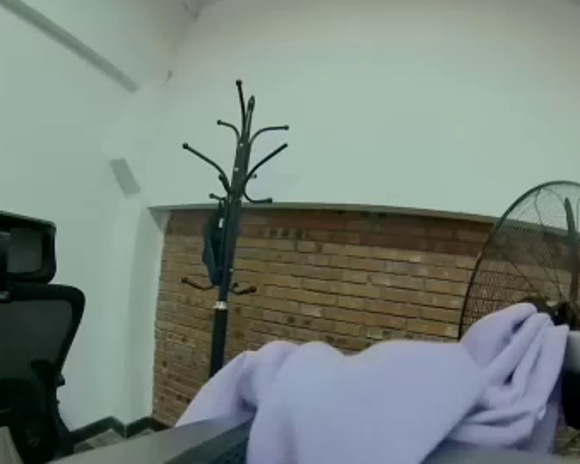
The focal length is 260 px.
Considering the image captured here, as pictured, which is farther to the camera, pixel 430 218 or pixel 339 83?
pixel 339 83

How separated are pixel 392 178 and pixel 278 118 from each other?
2.020 ft

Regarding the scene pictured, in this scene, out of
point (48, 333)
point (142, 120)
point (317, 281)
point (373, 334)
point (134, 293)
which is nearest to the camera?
point (48, 333)

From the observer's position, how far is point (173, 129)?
1469 millimetres

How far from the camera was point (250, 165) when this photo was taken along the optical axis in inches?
48.61

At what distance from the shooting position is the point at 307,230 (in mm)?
1223

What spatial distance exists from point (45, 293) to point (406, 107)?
1420mm

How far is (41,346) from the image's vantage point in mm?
448

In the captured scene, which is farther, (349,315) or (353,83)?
(353,83)

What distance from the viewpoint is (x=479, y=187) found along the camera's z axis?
2.986 ft

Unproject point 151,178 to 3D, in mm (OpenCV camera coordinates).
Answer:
(-810, -338, 1435)

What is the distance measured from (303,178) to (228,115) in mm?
596

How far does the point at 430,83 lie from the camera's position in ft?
3.508

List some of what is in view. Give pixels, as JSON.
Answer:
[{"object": "cloth", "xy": [355, 440]}]

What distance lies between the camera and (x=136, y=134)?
1372mm

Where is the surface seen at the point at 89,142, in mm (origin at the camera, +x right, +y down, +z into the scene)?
(-1033, -515, 1156)

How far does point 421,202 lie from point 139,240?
4.657 feet

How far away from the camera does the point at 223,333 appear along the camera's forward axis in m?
0.795
